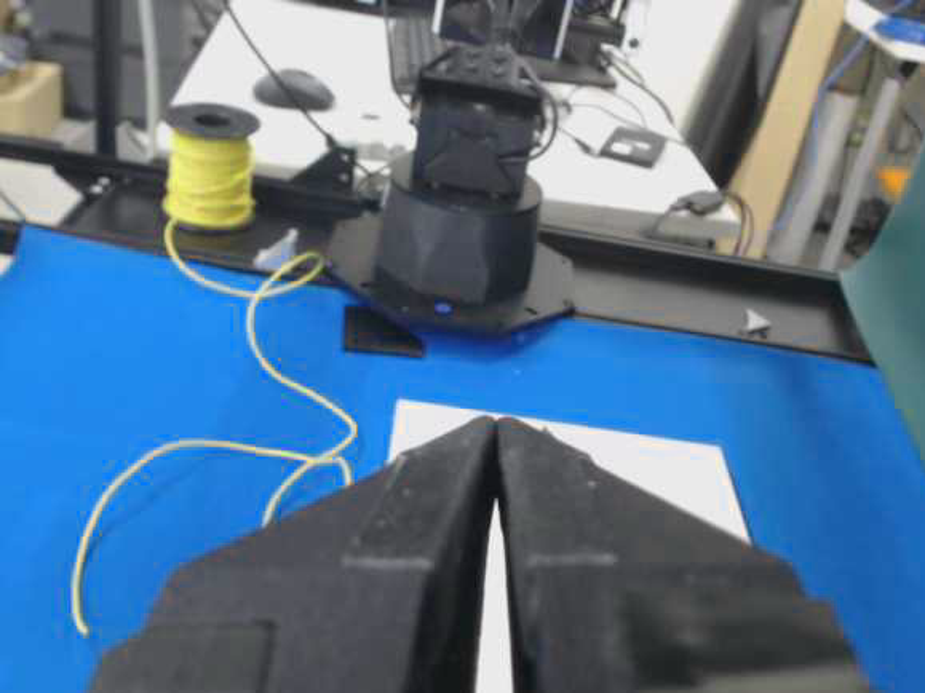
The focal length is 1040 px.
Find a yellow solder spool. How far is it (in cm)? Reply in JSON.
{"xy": [211, 163], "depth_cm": 77.6}
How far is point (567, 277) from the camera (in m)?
0.81
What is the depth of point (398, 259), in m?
0.71
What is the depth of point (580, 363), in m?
0.73
